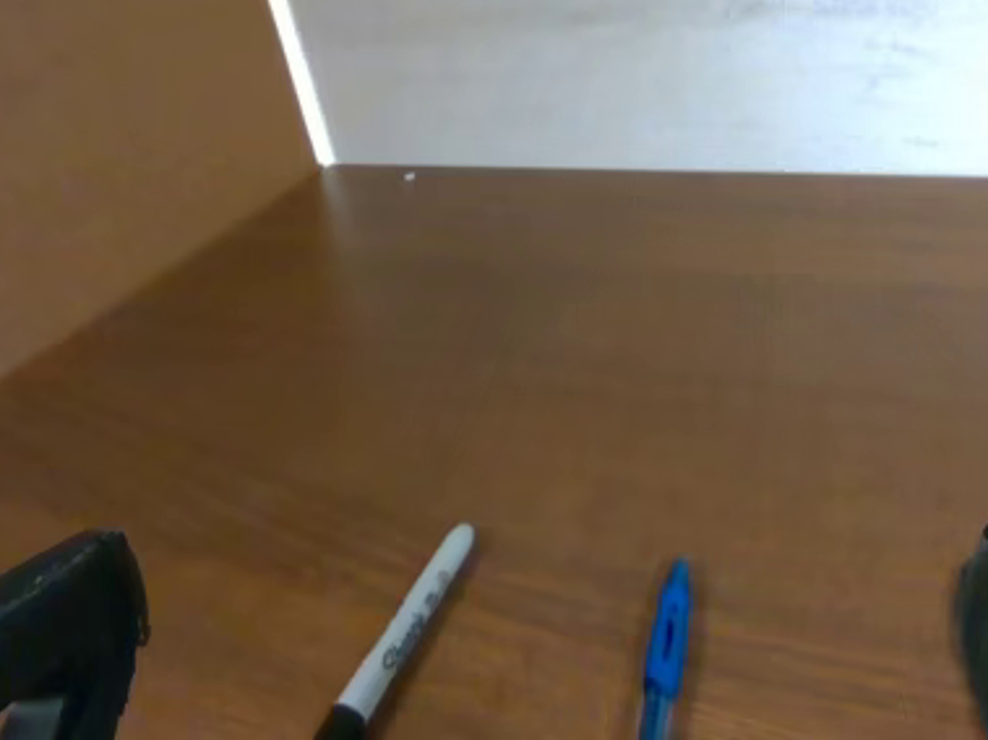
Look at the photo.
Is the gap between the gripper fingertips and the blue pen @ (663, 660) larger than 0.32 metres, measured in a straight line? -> no
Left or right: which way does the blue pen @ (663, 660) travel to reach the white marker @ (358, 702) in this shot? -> left
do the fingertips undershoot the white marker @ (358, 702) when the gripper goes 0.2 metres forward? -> no
